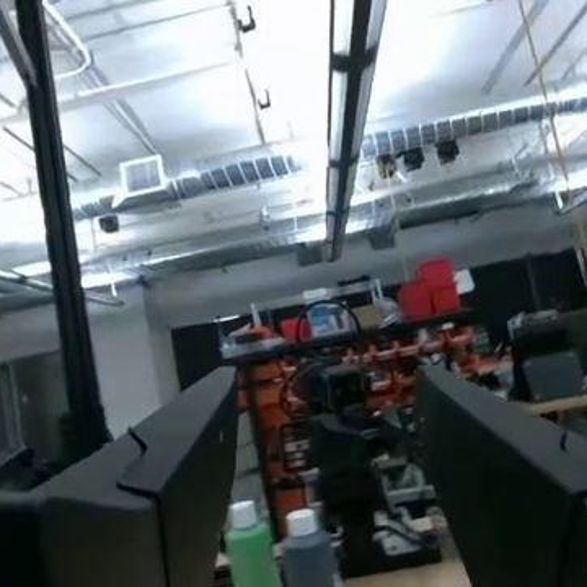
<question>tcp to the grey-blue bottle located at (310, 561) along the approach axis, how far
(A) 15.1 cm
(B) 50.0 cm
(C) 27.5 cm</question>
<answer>(C)</answer>
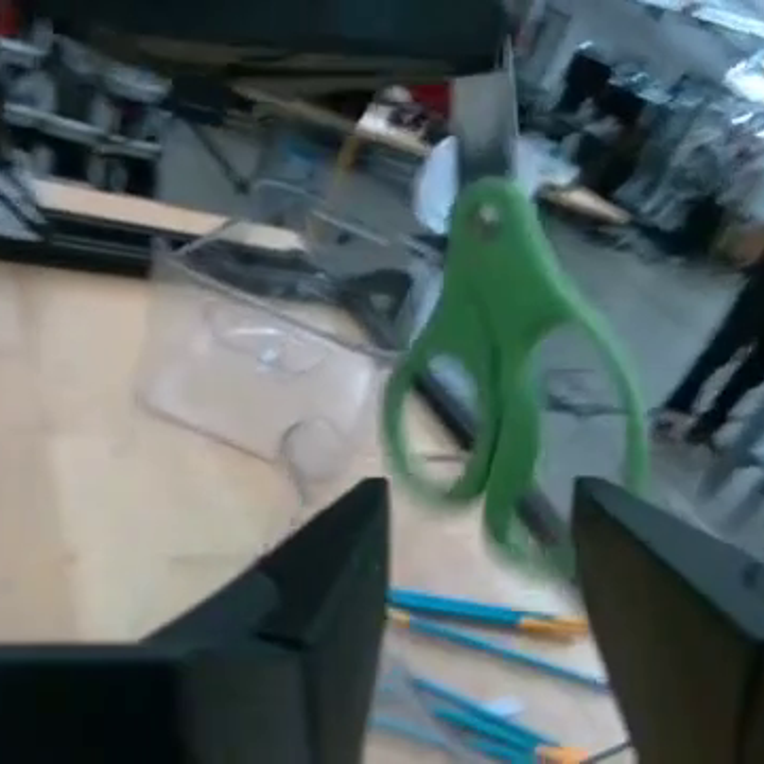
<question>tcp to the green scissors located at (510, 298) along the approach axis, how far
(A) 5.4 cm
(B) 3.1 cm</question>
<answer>(B)</answer>
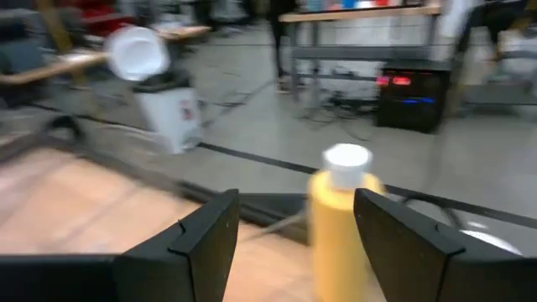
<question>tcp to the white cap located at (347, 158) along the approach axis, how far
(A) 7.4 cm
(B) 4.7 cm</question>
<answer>(A)</answer>
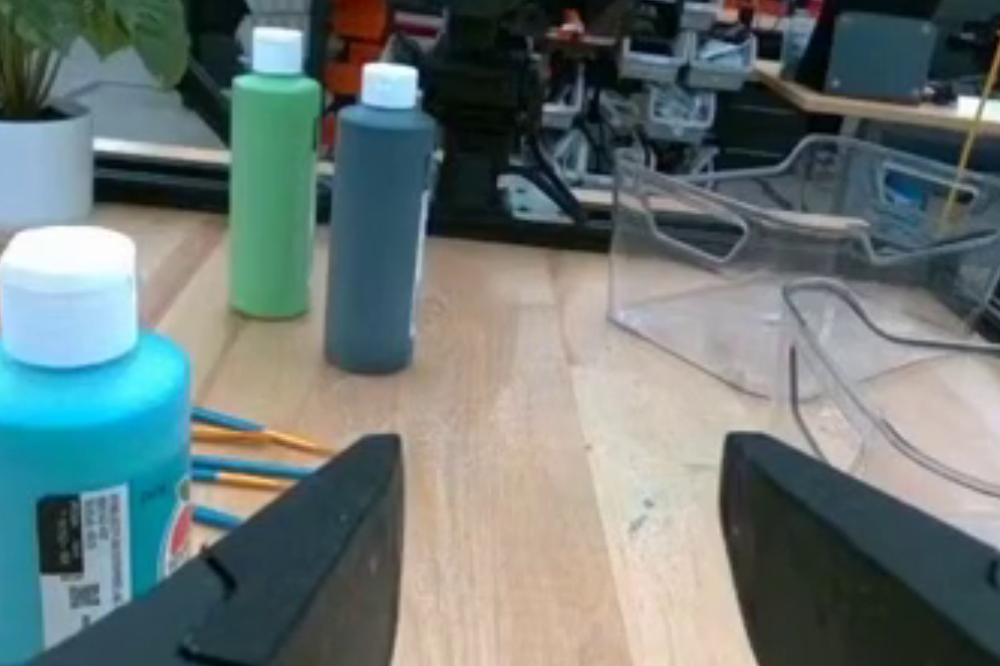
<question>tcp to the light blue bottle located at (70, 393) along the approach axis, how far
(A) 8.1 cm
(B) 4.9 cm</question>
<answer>(A)</answer>
